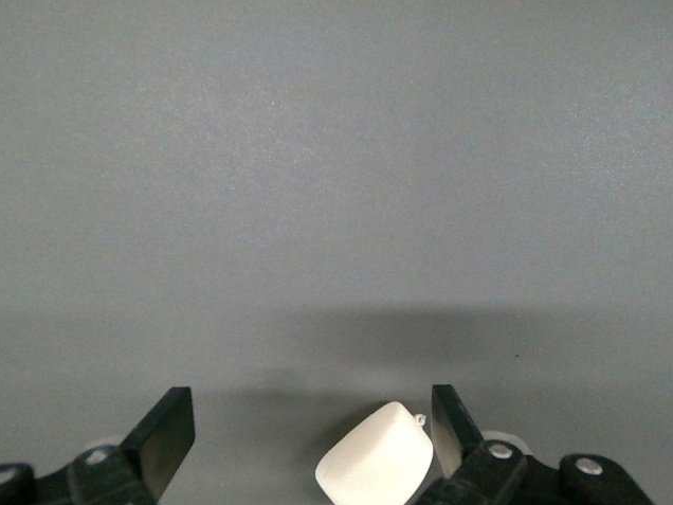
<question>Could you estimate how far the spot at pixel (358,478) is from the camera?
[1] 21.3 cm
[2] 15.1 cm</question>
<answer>1</answer>
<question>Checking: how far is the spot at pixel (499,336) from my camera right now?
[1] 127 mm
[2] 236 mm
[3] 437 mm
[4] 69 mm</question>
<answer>2</answer>
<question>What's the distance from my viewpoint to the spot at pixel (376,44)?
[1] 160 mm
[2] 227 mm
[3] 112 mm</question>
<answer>2</answer>
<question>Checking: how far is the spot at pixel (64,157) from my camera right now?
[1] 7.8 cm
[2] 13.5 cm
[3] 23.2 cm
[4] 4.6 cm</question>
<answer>3</answer>
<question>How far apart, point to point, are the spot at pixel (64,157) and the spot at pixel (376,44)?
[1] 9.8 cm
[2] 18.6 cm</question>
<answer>2</answer>
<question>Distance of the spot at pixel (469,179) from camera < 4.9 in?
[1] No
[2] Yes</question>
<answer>1</answer>
